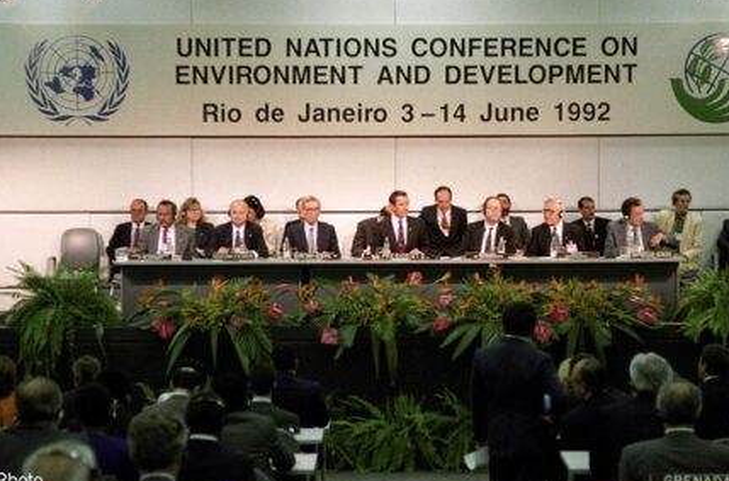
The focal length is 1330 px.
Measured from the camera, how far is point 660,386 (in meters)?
6.12

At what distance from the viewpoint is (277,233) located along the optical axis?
13.5m

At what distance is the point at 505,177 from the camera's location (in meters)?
13.7

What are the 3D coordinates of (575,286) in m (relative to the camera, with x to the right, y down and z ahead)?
(1.52, 0.33, 9.60)

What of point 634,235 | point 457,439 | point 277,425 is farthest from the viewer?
point 634,235

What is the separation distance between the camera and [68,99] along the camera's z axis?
533 inches

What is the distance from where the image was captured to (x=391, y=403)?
383 inches

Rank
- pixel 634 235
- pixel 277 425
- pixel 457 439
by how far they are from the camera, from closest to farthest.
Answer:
pixel 277 425, pixel 457 439, pixel 634 235

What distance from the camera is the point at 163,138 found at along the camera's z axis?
539 inches

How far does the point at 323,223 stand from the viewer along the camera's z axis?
12.8m

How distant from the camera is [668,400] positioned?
533 cm

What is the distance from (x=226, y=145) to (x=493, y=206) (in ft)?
9.99

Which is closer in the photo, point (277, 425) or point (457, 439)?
point (277, 425)

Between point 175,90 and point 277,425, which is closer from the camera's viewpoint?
point 277,425

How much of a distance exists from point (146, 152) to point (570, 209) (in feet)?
14.4

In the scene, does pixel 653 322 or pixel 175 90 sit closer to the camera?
pixel 653 322

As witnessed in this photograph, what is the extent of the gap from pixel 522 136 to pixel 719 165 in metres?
2.04

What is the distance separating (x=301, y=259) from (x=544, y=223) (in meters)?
3.28

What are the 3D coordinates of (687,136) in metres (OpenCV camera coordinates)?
(3.32, -1.07, 13.64)

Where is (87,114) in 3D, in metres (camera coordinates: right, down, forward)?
(-2.82, -1.28, 13.58)

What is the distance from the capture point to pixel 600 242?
1311 cm

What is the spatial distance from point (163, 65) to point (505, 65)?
11.4ft

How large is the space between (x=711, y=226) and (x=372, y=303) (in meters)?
5.31
